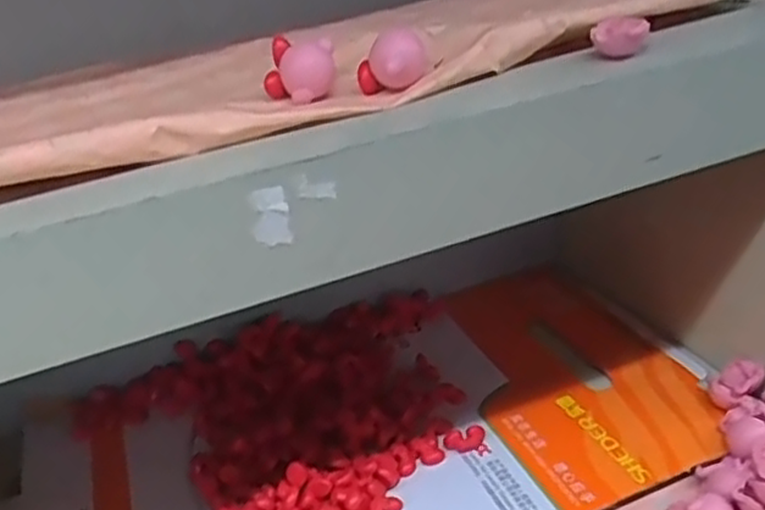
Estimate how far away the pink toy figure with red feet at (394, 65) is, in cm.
39.7
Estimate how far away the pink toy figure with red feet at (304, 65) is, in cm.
40.6
